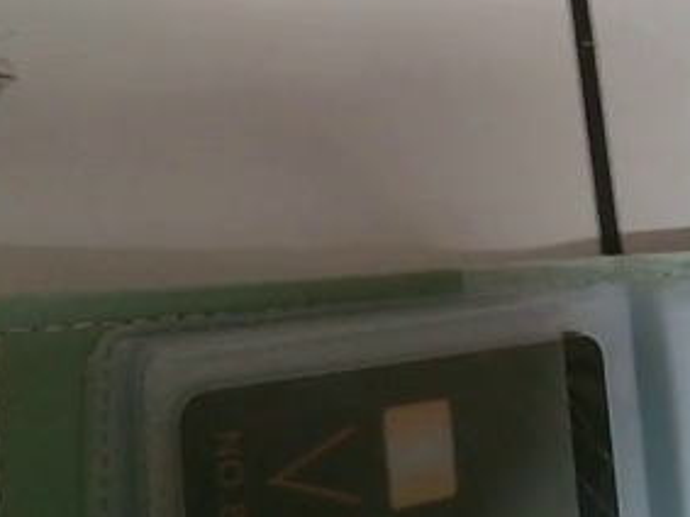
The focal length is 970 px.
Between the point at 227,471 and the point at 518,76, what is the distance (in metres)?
0.066

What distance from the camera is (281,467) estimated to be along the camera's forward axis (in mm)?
102

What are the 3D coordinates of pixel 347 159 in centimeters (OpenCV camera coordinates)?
(0.0, -1.3, 12.2)

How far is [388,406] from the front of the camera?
107 mm

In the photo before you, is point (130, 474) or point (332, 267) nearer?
point (130, 474)

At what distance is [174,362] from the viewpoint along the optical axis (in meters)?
0.100

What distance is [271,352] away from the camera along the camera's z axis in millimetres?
103

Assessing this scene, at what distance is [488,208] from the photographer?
0.424 ft

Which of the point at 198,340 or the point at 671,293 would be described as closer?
the point at 198,340

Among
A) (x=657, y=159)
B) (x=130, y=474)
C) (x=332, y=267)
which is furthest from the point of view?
(x=657, y=159)

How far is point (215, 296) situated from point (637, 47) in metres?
0.074

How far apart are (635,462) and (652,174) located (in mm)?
43

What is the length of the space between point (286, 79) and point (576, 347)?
1.92 inches

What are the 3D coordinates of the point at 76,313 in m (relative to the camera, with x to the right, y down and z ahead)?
(-0.028, 0.006, 0.107)

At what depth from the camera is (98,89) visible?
111mm

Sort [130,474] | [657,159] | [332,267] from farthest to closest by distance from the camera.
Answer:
[657,159] > [332,267] > [130,474]

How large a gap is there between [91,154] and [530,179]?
0.191 ft

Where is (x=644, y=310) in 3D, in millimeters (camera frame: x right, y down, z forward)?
(39, 7, 124)

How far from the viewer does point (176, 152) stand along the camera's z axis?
11.4 cm

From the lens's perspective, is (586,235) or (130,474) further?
(586,235)

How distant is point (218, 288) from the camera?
0.115 m

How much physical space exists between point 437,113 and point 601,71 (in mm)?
29

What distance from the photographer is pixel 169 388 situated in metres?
0.100
